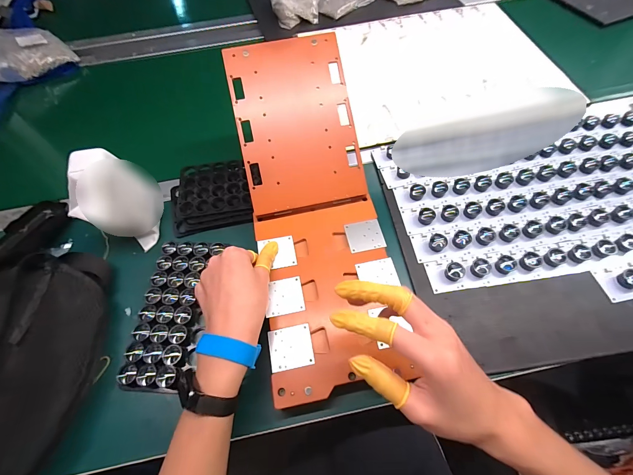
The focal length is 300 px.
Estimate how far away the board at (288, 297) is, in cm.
36.0
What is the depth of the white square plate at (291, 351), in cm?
33.1
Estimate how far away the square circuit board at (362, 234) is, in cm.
39.5
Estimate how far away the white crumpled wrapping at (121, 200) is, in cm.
40.8
